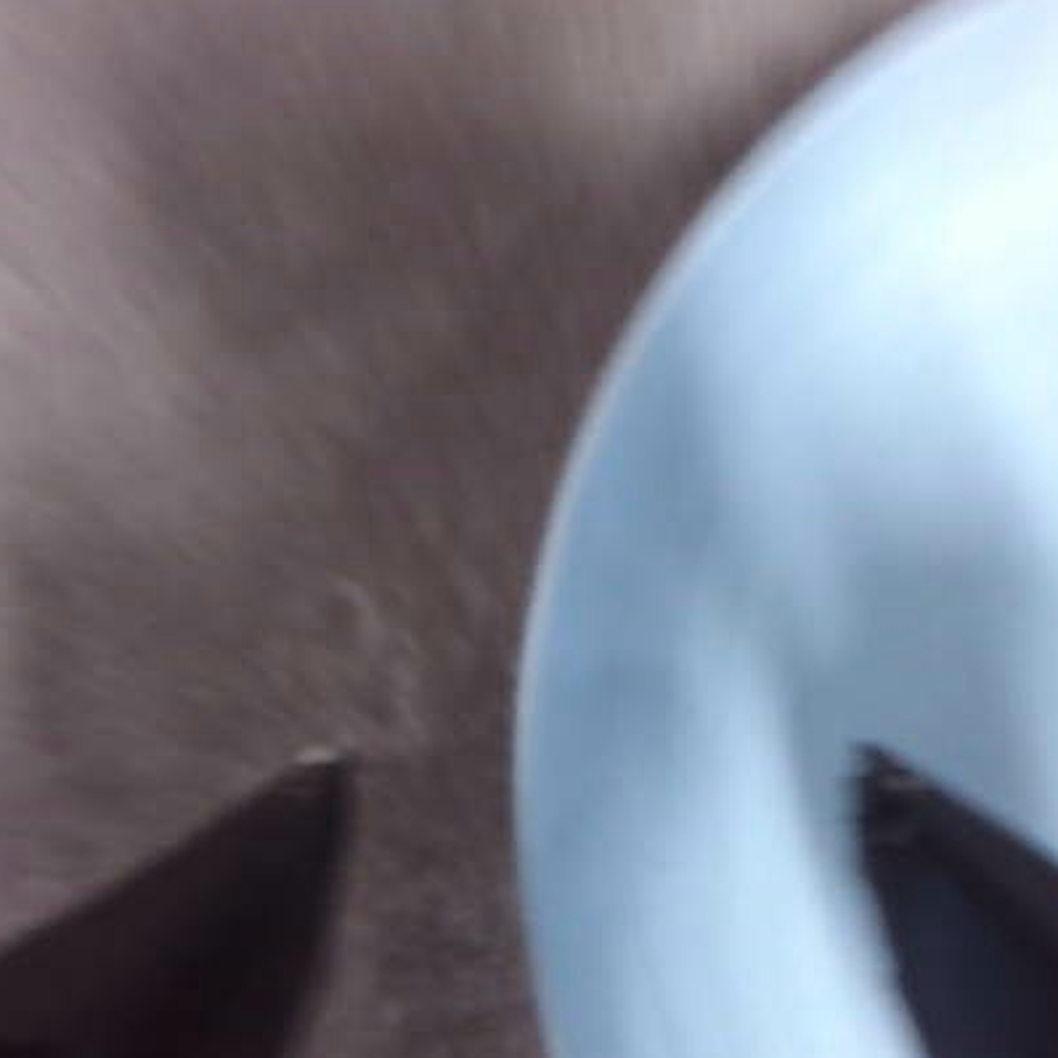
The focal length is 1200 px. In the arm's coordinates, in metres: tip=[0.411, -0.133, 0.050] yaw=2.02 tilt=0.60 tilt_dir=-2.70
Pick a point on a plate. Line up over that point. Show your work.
Plate: pixel (1003, 438)
Spot straight below the gripper: (610, 835)
Error right in the picture ≈ 0.053 m
Error up in the picture ≈ 0.051 m
Picture right, in the arm's axes = (cos(yaw), sin(yaw)) = (cos(2.02), sin(2.02)) = (-0.434, 0.901)
Picture up, in the arm's axes = (-sin(yaw), cos(yaw)) = (-0.901, -0.434)
Move = error right * picture right + error up * picture up = 0.053 * (-0.434, 0.901) + 0.051 * (-0.901, -0.434) = (-0.069, 0.026) m
New position = tip + move = (0.411, -0.133) + (-0.069, 0.026) = (0.342, -0.107) m
Distance to move = sqrt((-0.069)^2 + 0.026^2) = 0.074 m
Lined up before the move (within 0.02 m)? 0.074 >= 0.02, so no
